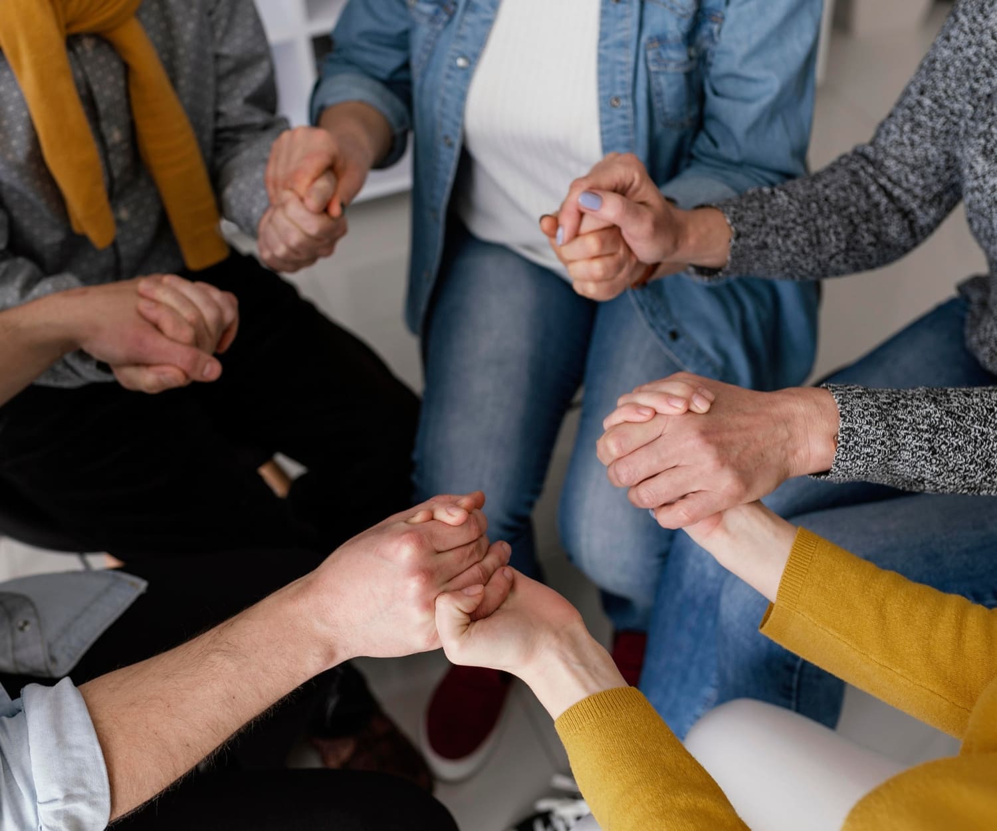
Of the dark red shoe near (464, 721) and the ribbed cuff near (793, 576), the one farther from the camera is the dark red shoe.
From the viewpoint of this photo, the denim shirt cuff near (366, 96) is 1.58 metres away.
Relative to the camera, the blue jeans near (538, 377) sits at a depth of 1.58 metres.
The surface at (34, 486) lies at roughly 1.48 metres from the camera.
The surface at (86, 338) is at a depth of 1.37 metres.
